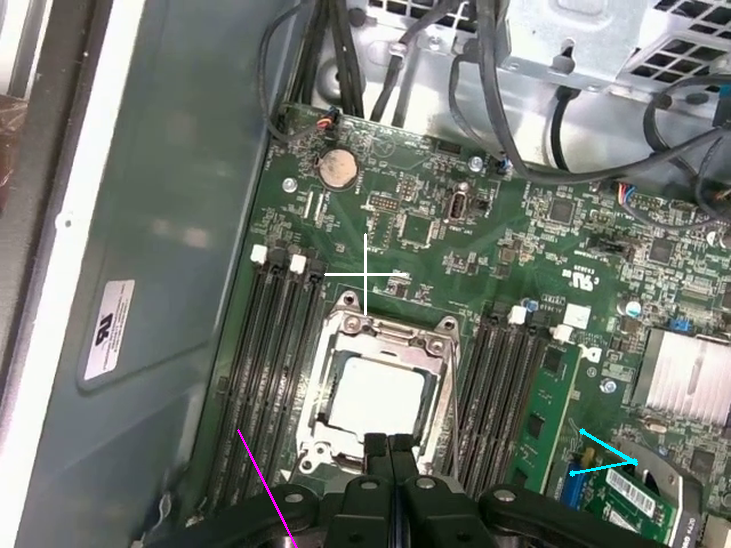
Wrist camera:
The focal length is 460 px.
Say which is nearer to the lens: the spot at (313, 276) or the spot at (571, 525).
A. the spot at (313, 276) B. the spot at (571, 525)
B

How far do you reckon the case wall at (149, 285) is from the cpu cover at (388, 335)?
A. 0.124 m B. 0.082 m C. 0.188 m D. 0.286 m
A

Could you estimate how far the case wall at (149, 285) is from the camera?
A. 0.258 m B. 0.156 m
B

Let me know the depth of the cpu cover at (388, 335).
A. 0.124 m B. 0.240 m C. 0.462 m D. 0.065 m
B

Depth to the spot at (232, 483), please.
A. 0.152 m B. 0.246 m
B

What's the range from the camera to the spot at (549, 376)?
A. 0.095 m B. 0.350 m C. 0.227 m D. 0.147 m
C

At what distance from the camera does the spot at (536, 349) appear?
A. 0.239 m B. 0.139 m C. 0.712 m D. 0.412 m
A

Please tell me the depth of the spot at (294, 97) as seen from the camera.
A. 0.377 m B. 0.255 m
B

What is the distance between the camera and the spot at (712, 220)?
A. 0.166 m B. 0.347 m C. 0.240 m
C

